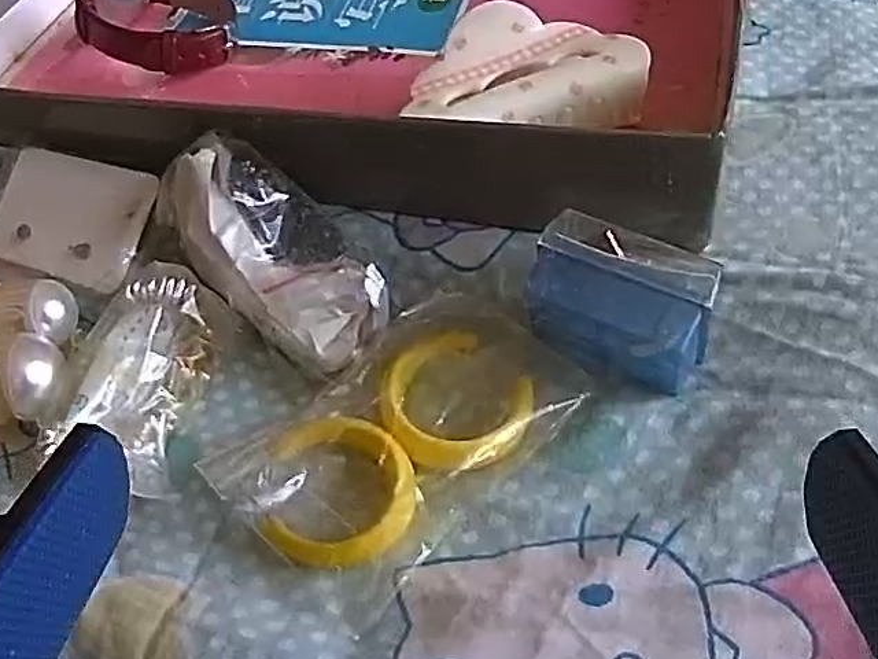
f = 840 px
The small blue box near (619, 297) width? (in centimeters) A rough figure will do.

~4 centimeters

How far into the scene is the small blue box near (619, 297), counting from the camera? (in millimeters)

~187 millimeters

